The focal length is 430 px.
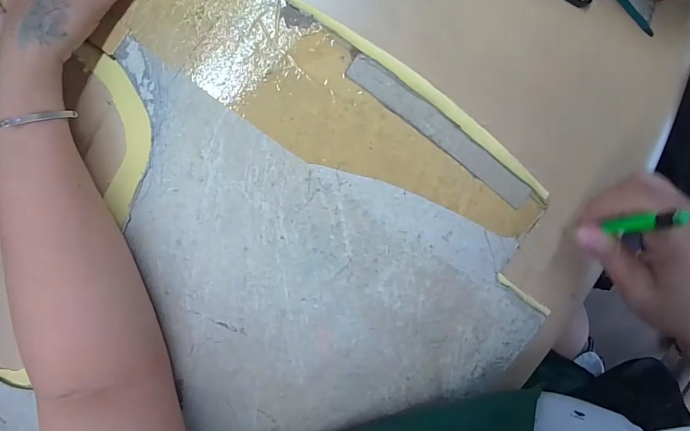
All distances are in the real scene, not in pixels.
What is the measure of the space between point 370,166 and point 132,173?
5.65 inches

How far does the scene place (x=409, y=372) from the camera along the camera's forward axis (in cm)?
27.2

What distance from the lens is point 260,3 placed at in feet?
0.729

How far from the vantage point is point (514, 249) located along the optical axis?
0.260 m

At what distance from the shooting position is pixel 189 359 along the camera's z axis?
0.850ft

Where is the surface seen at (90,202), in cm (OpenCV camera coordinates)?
(-14.1, -0.5, 20.6)

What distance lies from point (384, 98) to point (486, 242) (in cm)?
11.0

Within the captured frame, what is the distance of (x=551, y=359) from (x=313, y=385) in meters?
0.256

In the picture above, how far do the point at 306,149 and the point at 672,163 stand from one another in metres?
0.296

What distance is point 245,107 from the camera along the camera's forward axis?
234mm

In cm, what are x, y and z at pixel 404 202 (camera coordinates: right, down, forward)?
(3.5, -0.8, 25.1)

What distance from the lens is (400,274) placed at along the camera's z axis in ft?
0.847

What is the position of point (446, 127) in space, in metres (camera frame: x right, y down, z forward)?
(0.061, -0.051, 0.244)

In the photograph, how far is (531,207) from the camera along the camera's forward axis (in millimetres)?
256

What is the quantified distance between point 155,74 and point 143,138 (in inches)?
1.55

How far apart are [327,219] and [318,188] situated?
0.062 ft

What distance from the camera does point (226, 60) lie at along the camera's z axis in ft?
0.746

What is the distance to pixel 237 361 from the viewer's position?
0.859ft

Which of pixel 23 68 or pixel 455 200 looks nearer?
pixel 23 68
